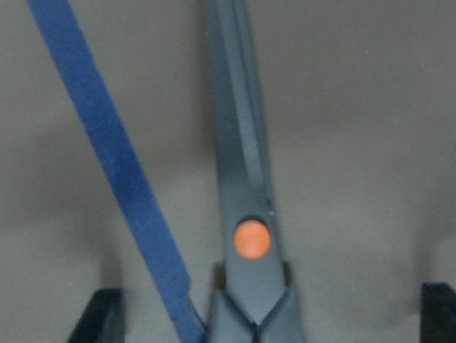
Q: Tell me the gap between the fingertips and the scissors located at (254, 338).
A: around 0.020 metres
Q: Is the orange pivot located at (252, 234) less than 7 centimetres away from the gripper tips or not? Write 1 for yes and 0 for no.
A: 1
